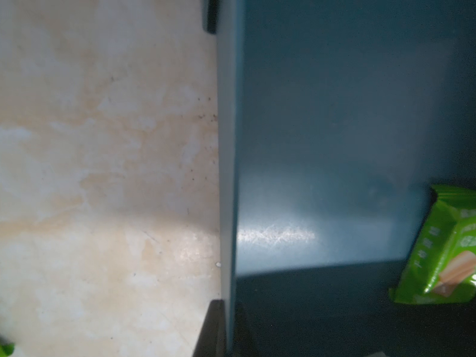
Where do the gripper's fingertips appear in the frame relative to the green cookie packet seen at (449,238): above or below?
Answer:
Below.
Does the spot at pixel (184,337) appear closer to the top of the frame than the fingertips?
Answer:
No.
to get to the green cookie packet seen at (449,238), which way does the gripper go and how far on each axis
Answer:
Right by 0.132 m, up by 0.011 m, forward by 0.027 m.
